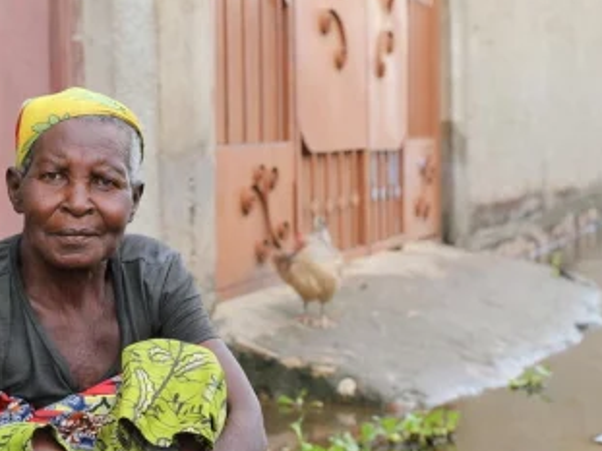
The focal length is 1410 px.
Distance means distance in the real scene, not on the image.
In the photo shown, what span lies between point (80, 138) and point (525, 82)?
10.9 m

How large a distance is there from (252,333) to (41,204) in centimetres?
368

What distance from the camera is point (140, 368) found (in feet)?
7.24

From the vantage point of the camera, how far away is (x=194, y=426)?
2.21 meters

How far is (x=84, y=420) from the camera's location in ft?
7.57

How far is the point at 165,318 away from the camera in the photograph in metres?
2.58

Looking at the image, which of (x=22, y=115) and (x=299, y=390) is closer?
(x=22, y=115)

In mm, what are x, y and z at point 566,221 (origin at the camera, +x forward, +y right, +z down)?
(15325, 2862, -43)

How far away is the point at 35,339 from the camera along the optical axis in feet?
8.08

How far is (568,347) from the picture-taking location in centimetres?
754

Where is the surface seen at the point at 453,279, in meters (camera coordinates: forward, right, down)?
(8.53, 0.92, 0.33)

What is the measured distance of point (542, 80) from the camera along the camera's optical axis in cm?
1391

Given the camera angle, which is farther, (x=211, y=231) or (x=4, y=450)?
(x=211, y=231)

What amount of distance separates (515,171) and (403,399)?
7.02 metres

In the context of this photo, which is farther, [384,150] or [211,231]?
[384,150]

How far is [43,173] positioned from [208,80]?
3525 mm

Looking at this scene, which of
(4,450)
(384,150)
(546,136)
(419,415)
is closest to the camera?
(4,450)

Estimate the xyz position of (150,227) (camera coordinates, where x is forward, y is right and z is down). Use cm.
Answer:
(515, -55, 1)

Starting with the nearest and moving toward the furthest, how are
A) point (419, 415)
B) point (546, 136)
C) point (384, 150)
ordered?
point (419, 415), point (384, 150), point (546, 136)

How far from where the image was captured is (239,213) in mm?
6755

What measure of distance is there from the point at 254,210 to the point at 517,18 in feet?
20.5

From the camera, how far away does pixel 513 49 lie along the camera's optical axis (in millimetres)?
12391

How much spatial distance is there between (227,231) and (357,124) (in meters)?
2.09
